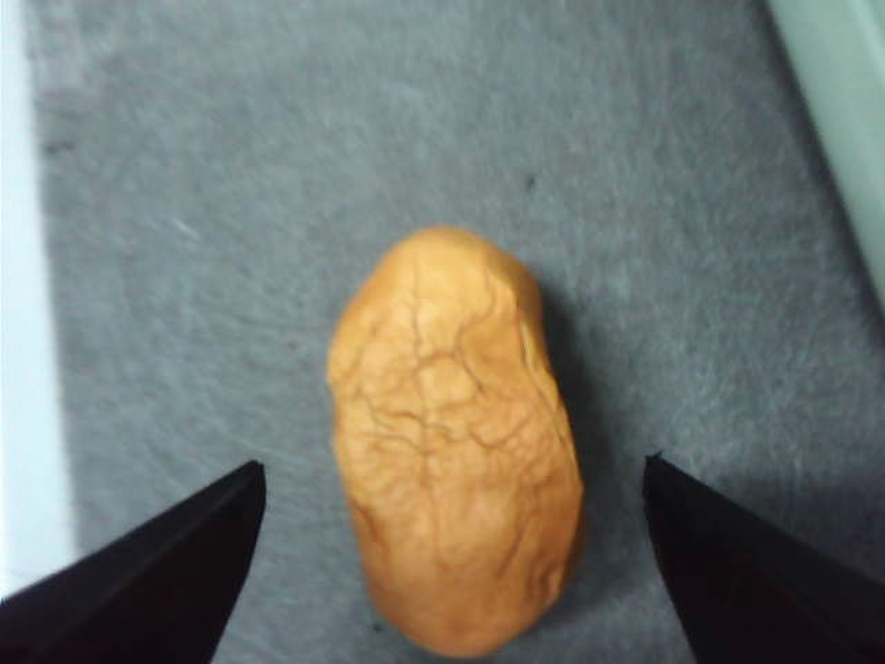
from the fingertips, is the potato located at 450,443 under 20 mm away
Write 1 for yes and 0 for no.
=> 1
